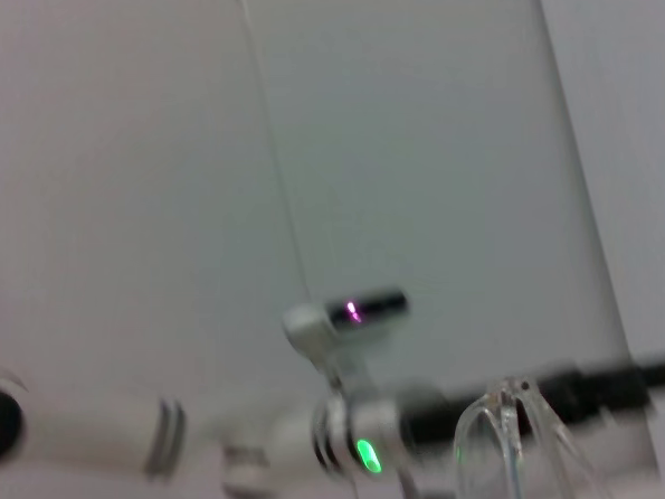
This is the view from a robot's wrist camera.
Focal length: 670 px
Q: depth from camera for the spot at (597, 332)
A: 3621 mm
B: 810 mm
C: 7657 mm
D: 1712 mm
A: B
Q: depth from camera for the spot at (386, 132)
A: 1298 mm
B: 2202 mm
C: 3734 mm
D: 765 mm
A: D
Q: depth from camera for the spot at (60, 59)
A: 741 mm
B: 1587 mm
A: A
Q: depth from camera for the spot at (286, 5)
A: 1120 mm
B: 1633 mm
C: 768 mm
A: C
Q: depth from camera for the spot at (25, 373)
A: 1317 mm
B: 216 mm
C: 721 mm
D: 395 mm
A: C
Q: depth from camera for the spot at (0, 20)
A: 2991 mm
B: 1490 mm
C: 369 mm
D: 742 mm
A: D
